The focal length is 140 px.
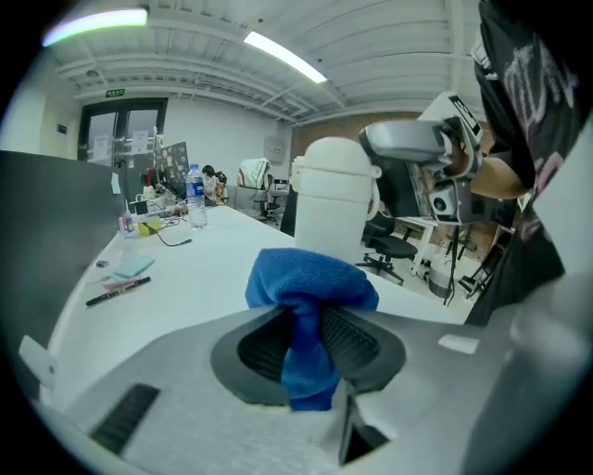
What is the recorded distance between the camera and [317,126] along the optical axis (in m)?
2.959

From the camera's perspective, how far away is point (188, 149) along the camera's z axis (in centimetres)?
210.2

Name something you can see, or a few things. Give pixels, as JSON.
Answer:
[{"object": "blue cloth", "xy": [309, 314]}, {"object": "white container", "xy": [332, 210]}]

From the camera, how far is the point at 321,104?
2483 mm

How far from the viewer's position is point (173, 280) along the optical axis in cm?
20.0

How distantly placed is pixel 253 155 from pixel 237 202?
6.918ft

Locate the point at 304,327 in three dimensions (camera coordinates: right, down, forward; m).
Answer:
(0.002, 0.063, 0.084)

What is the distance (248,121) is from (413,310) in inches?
158.40

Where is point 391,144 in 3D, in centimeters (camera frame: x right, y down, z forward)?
(6.9, -6.9, 8.6)

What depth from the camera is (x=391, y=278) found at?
1.505 metres

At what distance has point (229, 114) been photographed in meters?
2.330

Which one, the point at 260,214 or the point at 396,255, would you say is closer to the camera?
the point at 396,255

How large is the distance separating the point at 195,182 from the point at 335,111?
3.429 metres

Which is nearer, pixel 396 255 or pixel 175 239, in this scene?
pixel 175 239

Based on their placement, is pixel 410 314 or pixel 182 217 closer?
pixel 410 314

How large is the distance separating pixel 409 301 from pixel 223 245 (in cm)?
46.8

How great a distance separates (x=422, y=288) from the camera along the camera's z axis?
4.558 feet

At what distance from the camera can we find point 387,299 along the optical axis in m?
0.237
